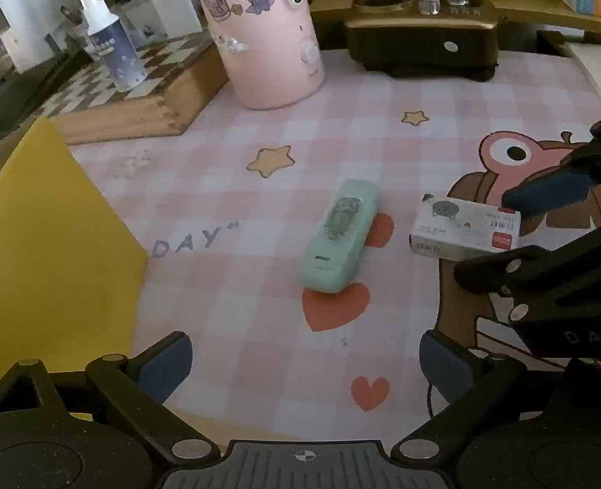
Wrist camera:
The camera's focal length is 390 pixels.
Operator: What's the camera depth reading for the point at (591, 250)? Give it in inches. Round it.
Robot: Around 4 in.
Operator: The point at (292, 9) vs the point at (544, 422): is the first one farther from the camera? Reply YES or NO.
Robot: YES.
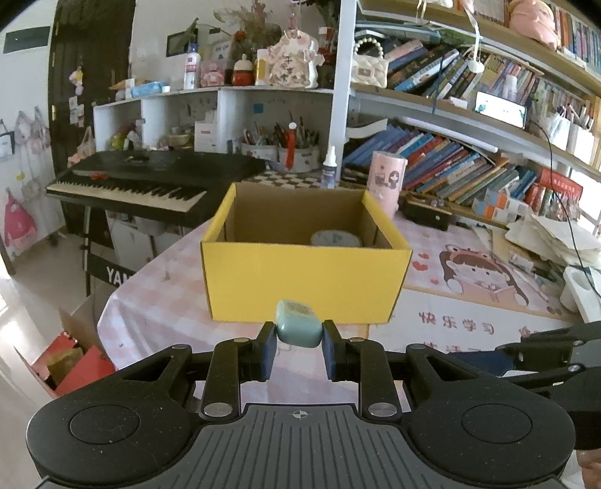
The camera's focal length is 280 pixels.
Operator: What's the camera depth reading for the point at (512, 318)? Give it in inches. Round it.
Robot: Around 15 in.
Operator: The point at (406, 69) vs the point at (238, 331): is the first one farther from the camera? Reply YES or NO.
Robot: YES.
